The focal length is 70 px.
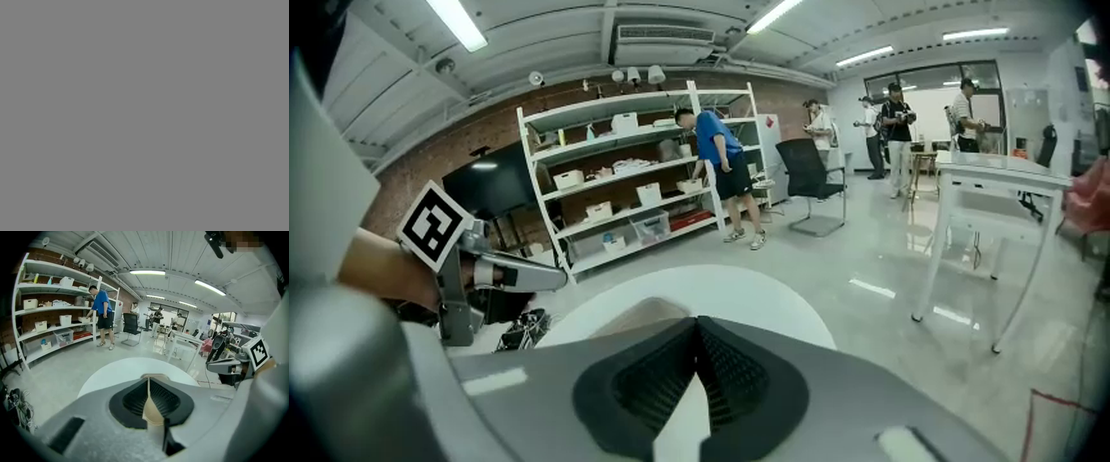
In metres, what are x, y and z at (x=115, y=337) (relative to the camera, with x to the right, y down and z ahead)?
(-1.156, -0.277, 2.456)

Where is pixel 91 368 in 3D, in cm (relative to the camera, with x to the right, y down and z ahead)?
(-93.8, 40.6, 93.8)

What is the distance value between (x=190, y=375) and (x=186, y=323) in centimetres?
470.3

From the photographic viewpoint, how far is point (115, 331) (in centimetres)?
280.3

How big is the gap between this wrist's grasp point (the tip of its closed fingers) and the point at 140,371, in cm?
22.3

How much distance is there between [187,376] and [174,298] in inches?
199.70

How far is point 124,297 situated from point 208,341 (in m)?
4.88

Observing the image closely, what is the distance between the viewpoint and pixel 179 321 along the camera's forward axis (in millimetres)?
4906

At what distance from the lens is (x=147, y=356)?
5.748ft

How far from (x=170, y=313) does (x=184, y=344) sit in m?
4.43

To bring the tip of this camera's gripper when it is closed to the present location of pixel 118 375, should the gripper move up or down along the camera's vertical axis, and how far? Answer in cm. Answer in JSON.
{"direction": "down", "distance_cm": 7.8}

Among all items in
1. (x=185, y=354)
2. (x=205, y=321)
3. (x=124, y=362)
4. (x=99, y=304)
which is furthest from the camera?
(x=205, y=321)

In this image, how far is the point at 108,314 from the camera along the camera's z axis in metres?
1.35

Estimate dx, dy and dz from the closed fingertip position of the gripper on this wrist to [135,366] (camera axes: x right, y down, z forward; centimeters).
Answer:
(-6.5, 5.8, 22.9)

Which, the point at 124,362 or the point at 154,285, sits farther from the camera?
the point at 154,285

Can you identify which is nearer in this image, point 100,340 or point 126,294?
point 100,340

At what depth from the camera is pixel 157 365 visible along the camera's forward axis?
38.1cm

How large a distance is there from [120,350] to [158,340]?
2165mm

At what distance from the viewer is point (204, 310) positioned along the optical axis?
389.6 cm

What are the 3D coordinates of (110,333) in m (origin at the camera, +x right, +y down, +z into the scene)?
(-0.892, -0.282, 1.572)

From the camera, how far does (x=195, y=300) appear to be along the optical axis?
9.960 feet

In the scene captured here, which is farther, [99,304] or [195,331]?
[195,331]

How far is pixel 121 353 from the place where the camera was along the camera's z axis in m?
1.58

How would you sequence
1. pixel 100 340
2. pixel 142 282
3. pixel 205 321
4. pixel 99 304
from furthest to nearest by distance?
pixel 205 321
pixel 142 282
pixel 100 340
pixel 99 304

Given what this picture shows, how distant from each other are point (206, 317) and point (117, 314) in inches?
250.50

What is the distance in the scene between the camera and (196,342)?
3.407ft

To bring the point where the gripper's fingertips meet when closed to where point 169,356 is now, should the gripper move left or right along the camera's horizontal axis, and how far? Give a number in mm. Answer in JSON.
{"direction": "right", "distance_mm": 445}
